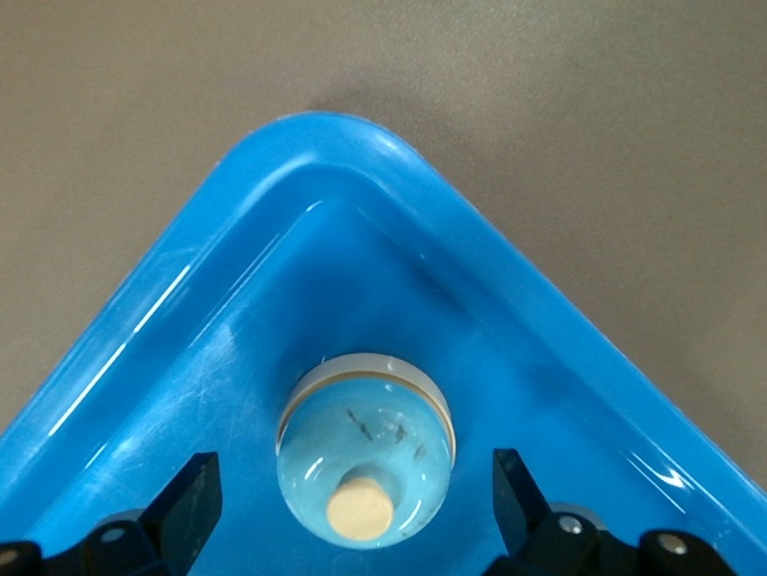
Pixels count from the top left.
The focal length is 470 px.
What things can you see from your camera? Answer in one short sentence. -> I can see a blue tray on a beige surface, a light-blue dome with a cream button and a pale rim, and my black gripper fingers.
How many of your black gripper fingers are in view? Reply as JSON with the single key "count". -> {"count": 2}
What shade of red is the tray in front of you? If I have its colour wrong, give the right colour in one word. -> Blue
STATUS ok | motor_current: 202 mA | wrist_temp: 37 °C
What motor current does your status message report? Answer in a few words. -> It reports 202 mA.
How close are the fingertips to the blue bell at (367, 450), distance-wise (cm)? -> 3 cm in a straight line.
